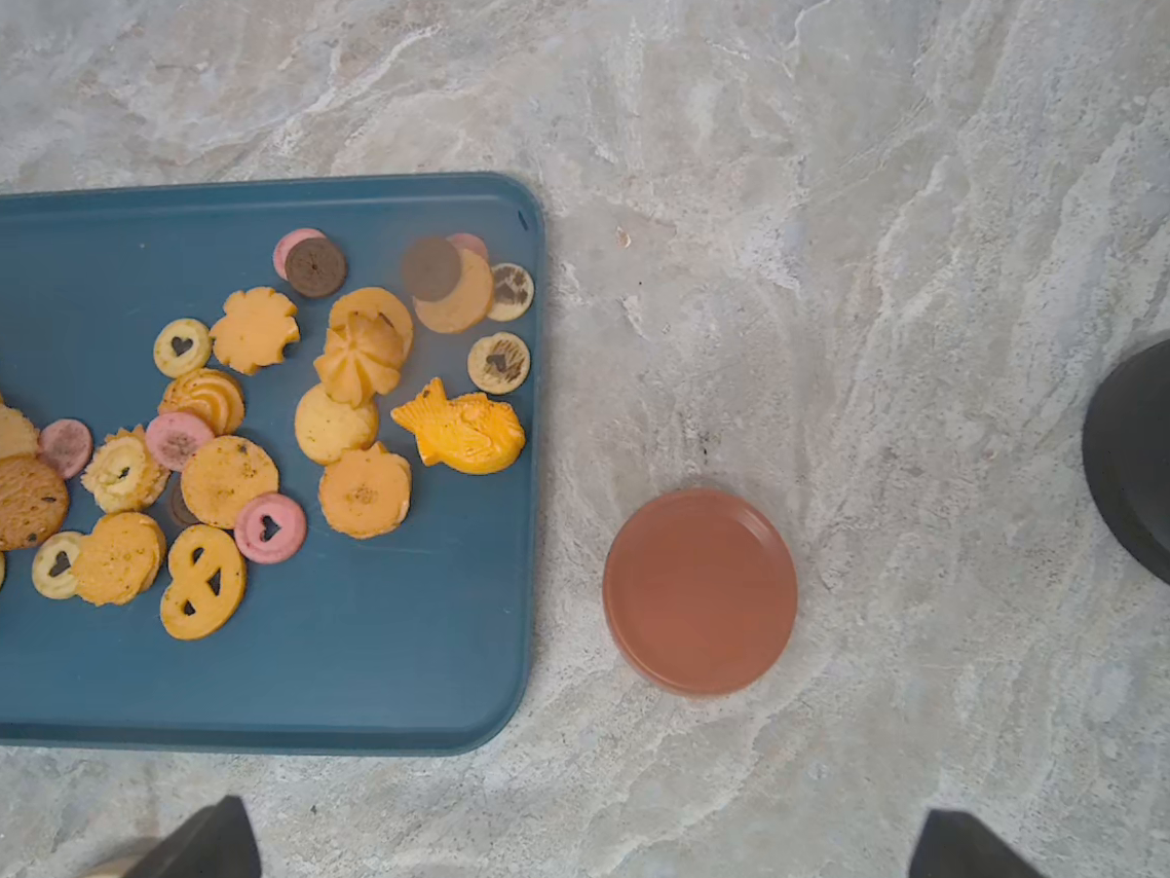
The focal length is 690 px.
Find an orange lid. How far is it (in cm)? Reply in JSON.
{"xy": [696, 569], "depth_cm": 29.9}
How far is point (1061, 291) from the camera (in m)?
0.34
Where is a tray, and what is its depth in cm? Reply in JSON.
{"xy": [368, 654], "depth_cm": 31.5}
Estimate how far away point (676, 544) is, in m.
0.30
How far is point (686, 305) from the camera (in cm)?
35.2
